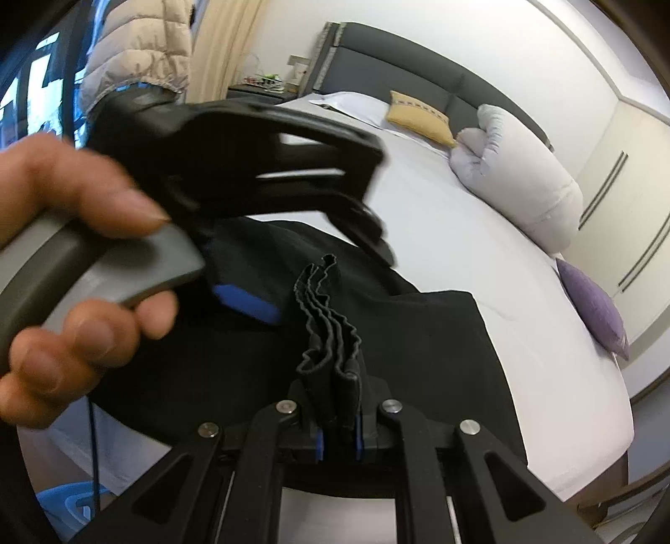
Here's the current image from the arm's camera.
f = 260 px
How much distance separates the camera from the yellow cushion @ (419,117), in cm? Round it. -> ~111 centimetres
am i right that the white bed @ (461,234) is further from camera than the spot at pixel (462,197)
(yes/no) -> no
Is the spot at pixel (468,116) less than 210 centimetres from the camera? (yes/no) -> yes
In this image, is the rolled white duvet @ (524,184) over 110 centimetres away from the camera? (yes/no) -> no
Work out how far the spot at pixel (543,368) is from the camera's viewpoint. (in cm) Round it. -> ~36 centimetres
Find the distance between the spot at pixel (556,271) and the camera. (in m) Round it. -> ~0.83 metres
